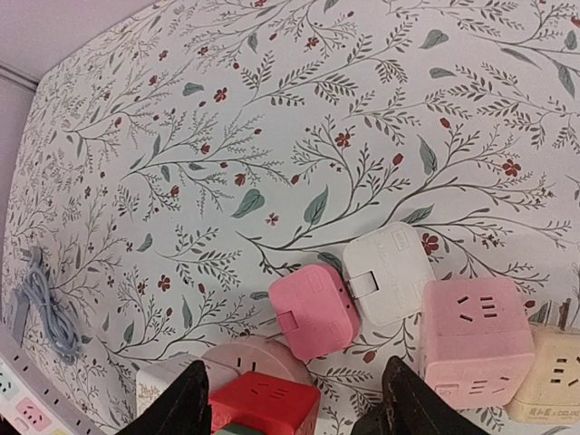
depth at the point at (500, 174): 7.7 in
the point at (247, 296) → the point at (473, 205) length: 7.6 in
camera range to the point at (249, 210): 10.4 in
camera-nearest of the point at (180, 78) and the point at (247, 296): the point at (247, 296)
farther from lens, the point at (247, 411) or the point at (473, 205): the point at (473, 205)
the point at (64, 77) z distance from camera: 18.7 in
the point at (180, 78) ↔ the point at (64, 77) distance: 15.3 in
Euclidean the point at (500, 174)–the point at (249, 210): 8.2 in
